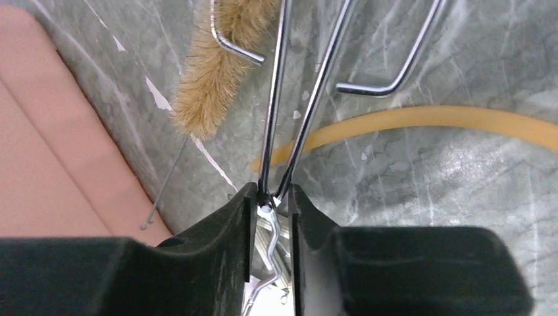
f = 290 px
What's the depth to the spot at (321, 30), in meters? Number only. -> 0.108
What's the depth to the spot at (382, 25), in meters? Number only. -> 0.098
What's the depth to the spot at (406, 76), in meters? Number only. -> 0.101
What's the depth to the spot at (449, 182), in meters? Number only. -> 0.112
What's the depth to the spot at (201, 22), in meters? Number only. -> 0.131
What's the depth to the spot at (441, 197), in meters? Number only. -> 0.117
